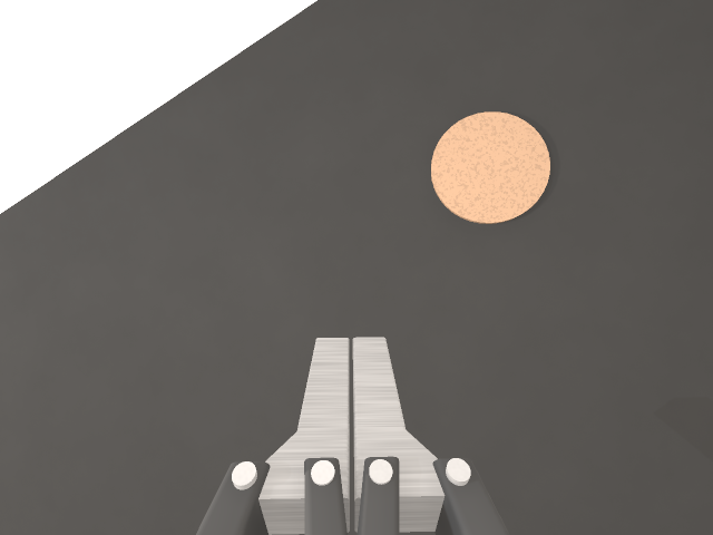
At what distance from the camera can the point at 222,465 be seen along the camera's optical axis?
11.49 inches

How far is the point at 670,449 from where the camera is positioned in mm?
245

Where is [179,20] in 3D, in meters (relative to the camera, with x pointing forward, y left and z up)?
(1.178, 0.594, 0.830)

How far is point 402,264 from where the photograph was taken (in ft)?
0.927

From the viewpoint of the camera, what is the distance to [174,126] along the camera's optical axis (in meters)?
0.324

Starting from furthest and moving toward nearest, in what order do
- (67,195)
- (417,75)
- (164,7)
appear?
(164,7) > (67,195) > (417,75)

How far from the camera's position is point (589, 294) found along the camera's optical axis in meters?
0.260

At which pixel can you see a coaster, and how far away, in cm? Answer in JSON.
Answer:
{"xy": [490, 167], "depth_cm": 27.4}

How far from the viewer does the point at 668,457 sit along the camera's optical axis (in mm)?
245

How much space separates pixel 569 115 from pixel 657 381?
0.207m

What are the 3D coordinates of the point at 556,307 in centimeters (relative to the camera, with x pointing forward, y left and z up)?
(26.3, -15.0, -3.0)

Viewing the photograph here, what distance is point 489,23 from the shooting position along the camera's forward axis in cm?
28.7

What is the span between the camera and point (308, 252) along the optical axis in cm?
29.5

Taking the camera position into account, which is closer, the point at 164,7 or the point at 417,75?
the point at 417,75

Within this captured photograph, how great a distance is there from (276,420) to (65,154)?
4.618ft

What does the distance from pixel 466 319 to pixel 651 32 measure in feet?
0.857

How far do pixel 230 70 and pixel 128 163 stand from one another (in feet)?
0.419

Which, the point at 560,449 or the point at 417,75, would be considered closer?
the point at 560,449
